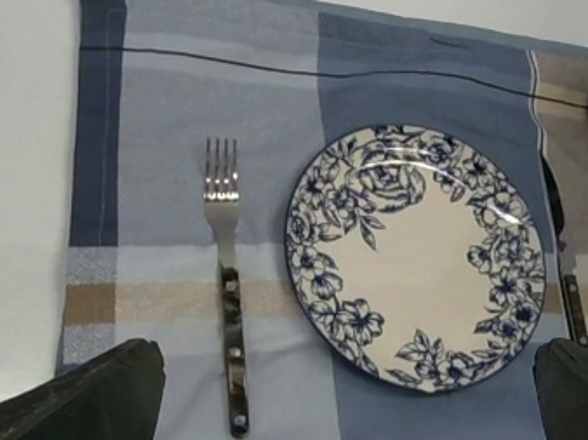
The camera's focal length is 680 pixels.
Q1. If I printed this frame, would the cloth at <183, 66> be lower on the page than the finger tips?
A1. No.

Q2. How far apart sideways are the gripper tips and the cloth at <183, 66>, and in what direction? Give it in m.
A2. I'd say 0.14m left.

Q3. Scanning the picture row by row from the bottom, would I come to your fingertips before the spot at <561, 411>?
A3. No.

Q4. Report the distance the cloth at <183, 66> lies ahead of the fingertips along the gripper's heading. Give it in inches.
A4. Approx. 14in.

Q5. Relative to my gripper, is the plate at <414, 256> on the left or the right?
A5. Going by the photo, right.

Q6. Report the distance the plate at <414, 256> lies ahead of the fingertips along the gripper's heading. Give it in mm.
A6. Approximately 264mm.

